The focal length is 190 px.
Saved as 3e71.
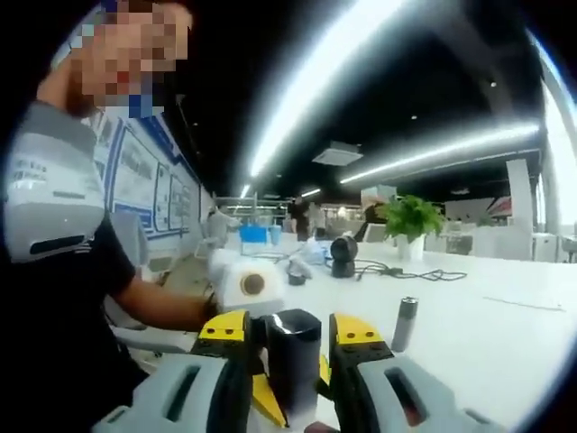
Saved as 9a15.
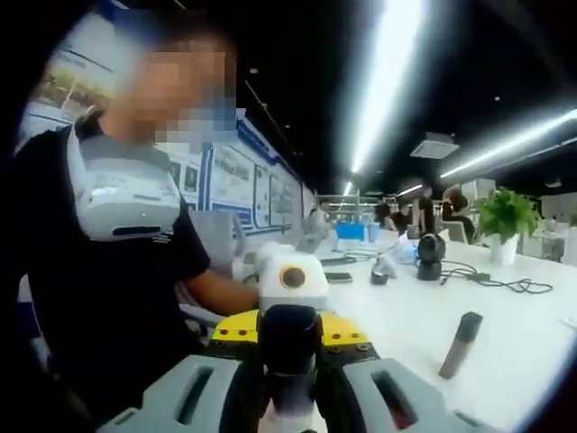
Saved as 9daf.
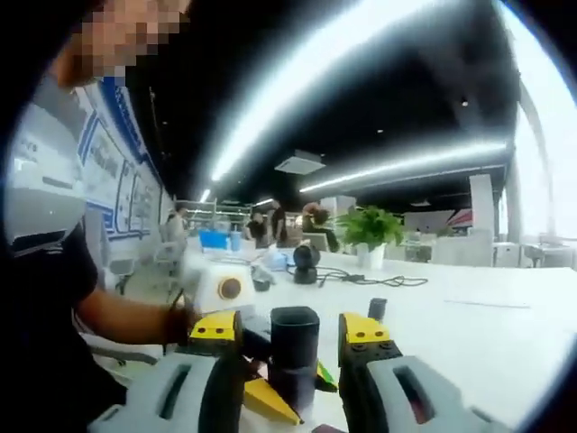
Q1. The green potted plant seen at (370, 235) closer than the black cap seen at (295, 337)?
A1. no

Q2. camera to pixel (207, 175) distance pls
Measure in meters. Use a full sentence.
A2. Relative to the camera, pixel (207, 175) sits at a depth of 4.70 m.

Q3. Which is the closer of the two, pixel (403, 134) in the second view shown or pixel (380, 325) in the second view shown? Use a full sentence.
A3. Depth-wise, of pixel (403, 134) in the second view shown and pixel (380, 325) in the second view shown, the nearer is pixel (380, 325) in the second view shown.

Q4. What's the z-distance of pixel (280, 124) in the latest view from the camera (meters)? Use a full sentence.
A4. From where the picture was taken, pixel (280, 124) in the latest view is about 2.83 m away.

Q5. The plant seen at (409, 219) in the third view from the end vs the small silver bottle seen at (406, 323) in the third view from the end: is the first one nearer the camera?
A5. no

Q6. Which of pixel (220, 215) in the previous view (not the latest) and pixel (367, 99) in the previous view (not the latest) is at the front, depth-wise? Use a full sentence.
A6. Weighing pixel (220, 215) in the previous view (not the latest) against pixel (367, 99) in the previous view (not the latest) for camera distance, the nearer is pixel (220, 215) in the previous view (not the latest).

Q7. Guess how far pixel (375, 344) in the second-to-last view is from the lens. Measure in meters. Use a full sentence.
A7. The camera's distance to pixel (375, 344) in the second-to-last view comes out to 0.22 m.

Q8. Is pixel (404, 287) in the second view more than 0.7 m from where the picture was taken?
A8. no

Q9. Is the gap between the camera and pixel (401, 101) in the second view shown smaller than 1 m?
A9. no

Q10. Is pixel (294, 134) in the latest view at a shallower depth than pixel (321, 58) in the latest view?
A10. no

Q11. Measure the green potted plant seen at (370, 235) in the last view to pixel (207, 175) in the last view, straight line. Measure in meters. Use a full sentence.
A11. The straight-line distance between the green potted plant seen at (370, 235) in the last view and pixel (207, 175) in the last view is 4.92 m.

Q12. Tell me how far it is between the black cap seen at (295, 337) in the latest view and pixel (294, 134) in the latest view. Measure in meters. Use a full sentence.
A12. The actual distance between the black cap seen at (295, 337) in the latest view and pixel (294, 134) in the latest view is close to 3.45 m.

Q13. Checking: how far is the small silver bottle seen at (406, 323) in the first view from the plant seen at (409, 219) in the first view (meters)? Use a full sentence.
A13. As the crow flies, the small silver bottle seen at (406, 323) in the first view to the plant seen at (409, 219) in the first view is 0.68 m.

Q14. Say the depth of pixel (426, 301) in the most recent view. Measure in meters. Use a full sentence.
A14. Pixel (426, 301) in the most recent view sits 0.39 m from the camera.

